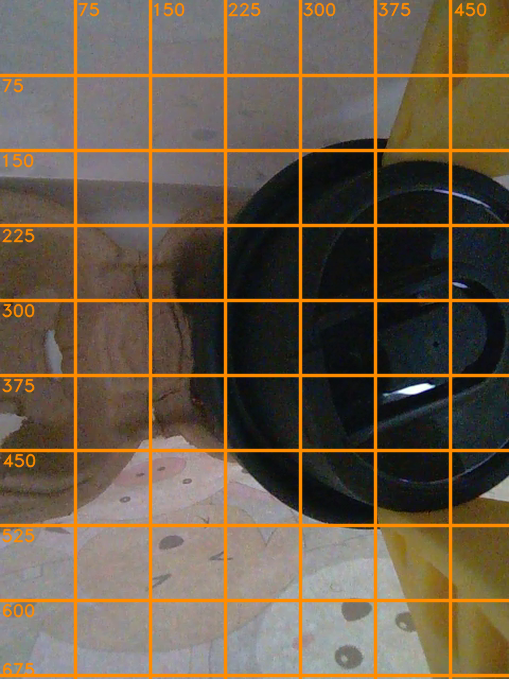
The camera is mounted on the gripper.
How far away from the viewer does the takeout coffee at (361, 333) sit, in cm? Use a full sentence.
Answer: The distance from the camera to the takeout coffee at (361, 333) is 7.7 centimetres.
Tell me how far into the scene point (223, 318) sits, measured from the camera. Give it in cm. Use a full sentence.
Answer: In camera coordinates, point (223, 318) has a depth of 8.5 centimetres.
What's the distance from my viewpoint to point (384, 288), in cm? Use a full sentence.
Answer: The z-distance from the camera to point (384, 288) is 7.7 centimetres.
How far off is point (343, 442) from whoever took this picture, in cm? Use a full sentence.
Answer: From where the picture was taken, point (343, 442) is about 7.3 centimetres away.
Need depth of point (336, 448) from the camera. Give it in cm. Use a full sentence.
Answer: Point (336, 448) lies at roughly 7.3 centimetres from the camera.
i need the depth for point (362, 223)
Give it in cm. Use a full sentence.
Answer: Point (362, 223) has a depth from the camera of 7.7 centimetres.
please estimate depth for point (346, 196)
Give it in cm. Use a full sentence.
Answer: From the viewpoint of this photo, point (346, 196) is 7.5 centimetres away.
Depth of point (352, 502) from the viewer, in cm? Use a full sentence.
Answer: From where the picture was taken, point (352, 502) is about 9.3 centimetres away.
